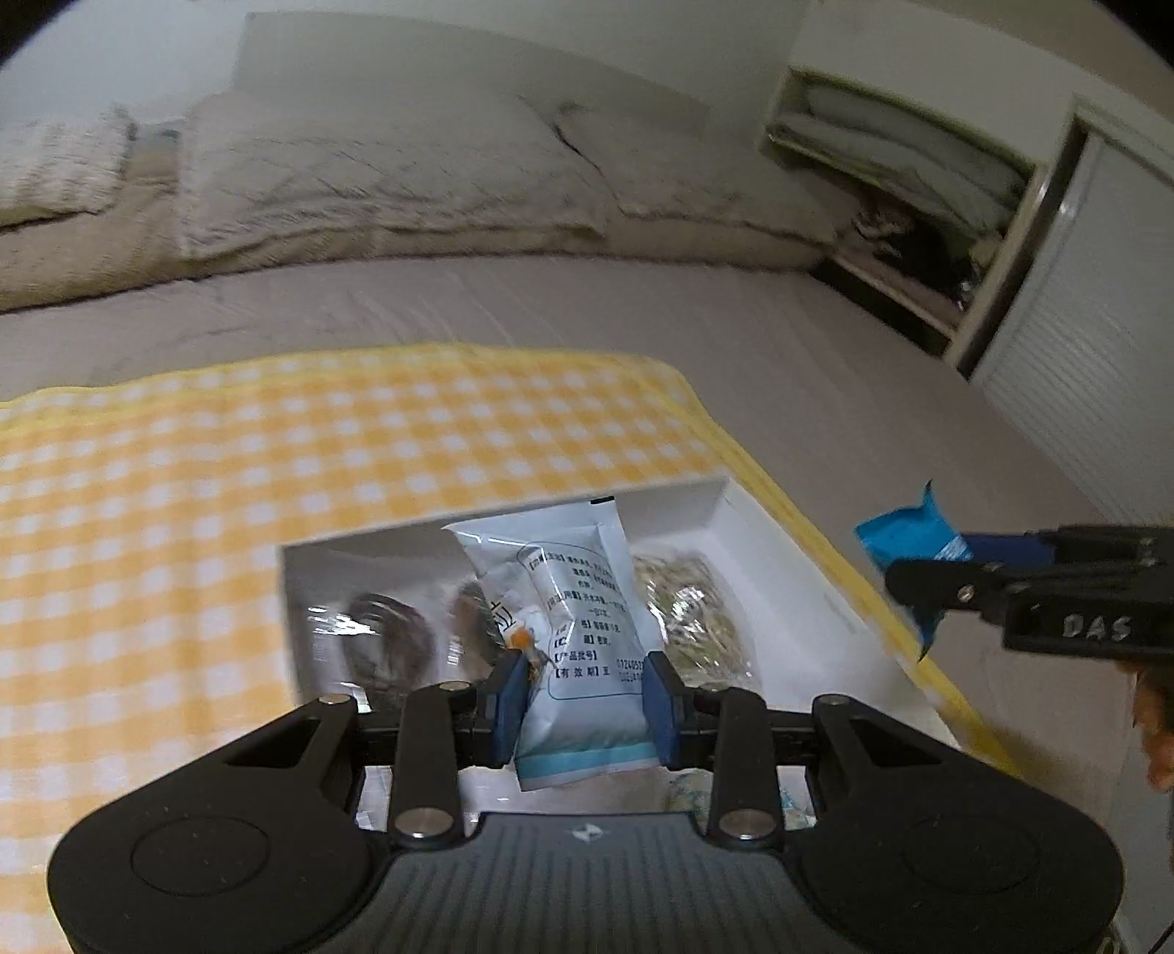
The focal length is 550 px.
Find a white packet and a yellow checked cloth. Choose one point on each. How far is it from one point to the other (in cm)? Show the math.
White packet: at (552, 568), depth ≈ 15.6 cm
Yellow checked cloth: at (152, 501), depth ≈ 28.7 cm
Difference in the image plane ≈ 28.7 cm
Depth difference = 28.7 − 15.6 = 13.1 cm
Straight-line distance = √(difference in the image plane² + depth difference²) = √(28.7² + 13.1²) = 31.5 cm
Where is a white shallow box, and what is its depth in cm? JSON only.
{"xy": [813, 643], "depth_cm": 35.0}
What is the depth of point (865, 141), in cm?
97.6
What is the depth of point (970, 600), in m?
0.135
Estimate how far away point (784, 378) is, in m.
0.704
